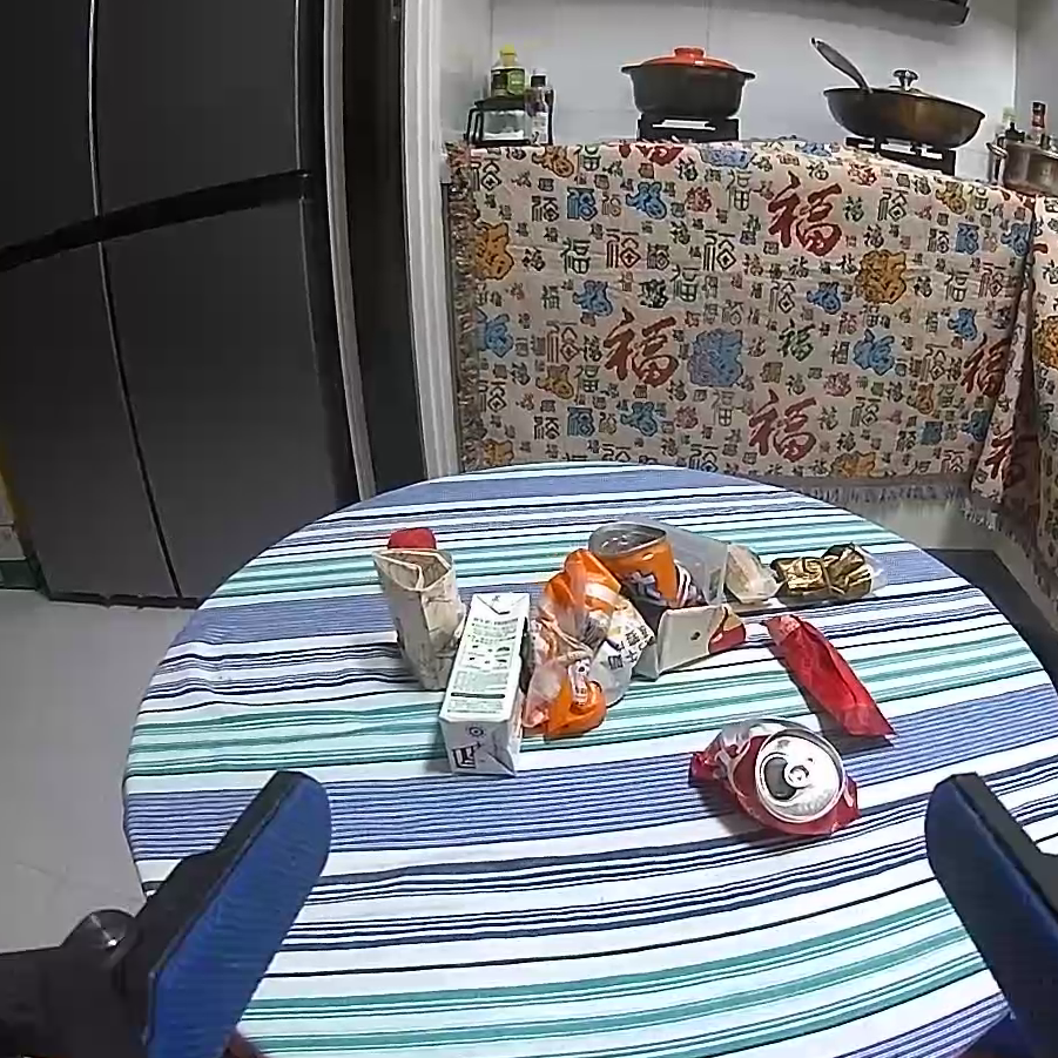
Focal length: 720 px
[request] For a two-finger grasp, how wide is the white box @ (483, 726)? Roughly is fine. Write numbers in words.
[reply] forty millimetres
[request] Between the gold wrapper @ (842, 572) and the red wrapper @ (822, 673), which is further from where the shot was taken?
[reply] the gold wrapper
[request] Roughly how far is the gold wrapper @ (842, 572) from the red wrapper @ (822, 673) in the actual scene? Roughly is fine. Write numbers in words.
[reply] one hundred twenty-seven millimetres
